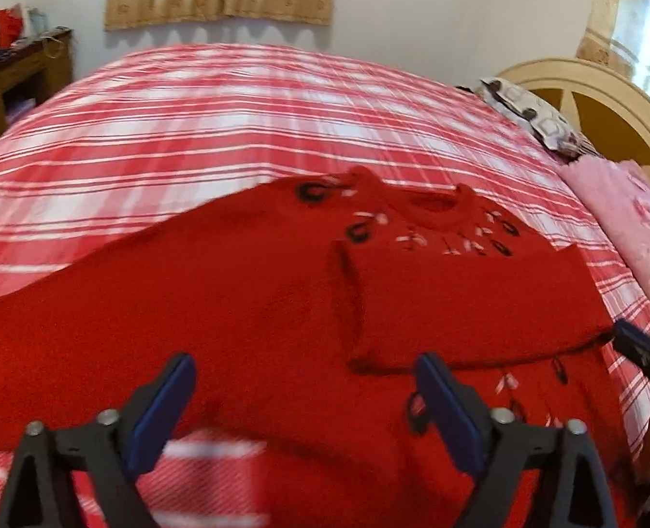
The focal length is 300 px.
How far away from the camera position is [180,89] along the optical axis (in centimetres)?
42.7

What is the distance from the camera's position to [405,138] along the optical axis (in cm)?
42.4

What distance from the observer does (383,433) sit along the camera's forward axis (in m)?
0.13

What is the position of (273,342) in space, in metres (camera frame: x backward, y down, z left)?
(-0.156, 0.043, 0.028)

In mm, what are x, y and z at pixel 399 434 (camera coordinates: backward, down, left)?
(-136, 91, -42)

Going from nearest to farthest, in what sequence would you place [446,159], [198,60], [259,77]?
[446,159] < [259,77] < [198,60]

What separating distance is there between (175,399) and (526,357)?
0.769ft

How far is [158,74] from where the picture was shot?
1.627 feet

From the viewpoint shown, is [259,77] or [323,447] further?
[259,77]

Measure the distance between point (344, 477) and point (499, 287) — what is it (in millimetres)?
204

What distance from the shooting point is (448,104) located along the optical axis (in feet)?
2.44

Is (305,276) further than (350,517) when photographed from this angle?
Yes

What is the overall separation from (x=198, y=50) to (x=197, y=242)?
37.20 inches

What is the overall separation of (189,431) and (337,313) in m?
0.11

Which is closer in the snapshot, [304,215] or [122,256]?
[122,256]

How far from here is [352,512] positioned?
0.10 metres

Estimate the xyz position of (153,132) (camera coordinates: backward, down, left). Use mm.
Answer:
(-307, -174, 218)

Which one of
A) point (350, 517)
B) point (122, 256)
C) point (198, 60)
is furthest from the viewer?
point (198, 60)

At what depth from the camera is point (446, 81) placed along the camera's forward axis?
1820 millimetres

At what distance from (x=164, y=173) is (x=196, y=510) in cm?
28.5

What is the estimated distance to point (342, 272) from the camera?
0.20 meters

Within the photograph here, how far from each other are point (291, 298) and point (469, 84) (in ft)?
7.00

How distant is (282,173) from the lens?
283 millimetres
